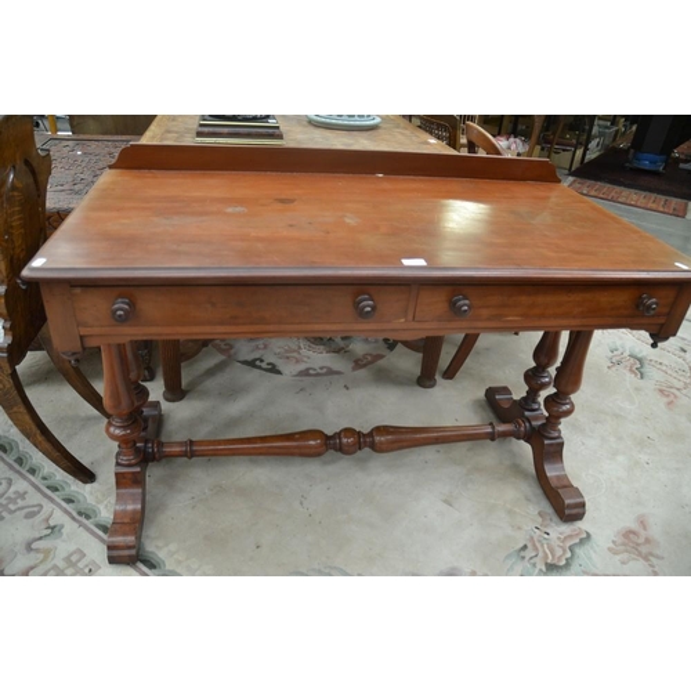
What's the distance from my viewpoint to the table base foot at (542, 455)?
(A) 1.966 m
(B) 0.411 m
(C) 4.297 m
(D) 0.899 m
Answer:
A
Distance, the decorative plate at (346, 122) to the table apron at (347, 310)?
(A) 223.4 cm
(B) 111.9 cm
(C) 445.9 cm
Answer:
B
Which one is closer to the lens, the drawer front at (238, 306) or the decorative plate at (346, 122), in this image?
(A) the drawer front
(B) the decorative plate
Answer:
A
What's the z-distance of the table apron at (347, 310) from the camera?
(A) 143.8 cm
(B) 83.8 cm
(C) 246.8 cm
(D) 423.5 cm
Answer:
A
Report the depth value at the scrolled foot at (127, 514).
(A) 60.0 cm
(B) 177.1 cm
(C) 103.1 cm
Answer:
B
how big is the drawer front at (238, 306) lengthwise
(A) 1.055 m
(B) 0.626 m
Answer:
B
